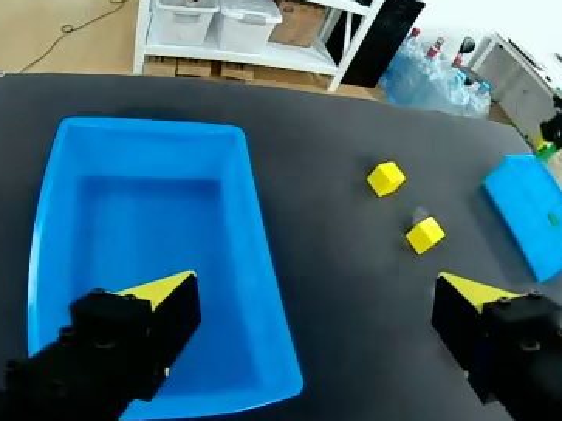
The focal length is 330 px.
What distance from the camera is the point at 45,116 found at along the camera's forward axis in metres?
0.302

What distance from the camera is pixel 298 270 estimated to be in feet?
1.037

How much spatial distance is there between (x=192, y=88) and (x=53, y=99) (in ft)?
0.633

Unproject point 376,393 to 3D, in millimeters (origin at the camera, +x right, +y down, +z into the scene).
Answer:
(83, 177, 264)

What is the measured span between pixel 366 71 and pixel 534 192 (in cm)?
158.5

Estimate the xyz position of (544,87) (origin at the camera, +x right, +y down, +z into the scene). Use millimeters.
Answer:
(1804, -779, 1579)

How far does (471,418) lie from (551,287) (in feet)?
1.051

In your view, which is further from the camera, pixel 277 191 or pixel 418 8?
pixel 418 8

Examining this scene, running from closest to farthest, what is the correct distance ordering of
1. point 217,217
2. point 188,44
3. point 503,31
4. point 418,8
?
1. point 217,217
2. point 188,44
3. point 418,8
4. point 503,31

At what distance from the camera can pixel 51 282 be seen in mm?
194

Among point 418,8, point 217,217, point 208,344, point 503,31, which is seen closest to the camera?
point 208,344

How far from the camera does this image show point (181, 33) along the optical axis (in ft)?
4.328

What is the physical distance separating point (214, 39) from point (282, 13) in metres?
0.386

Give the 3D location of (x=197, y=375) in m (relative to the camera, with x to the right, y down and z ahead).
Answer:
(-0.069, 0.134, 0.234)

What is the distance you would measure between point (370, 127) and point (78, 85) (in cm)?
43.5

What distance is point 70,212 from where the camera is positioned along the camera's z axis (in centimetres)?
25.2

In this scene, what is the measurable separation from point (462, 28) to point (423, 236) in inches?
96.96

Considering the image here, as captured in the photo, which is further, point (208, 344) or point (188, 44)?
point (188, 44)

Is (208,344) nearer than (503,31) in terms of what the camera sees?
Yes

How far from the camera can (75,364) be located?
0.063 m

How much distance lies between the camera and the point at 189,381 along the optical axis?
9.02 inches

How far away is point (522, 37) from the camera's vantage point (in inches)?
80.87

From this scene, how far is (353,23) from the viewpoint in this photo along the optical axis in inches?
63.58
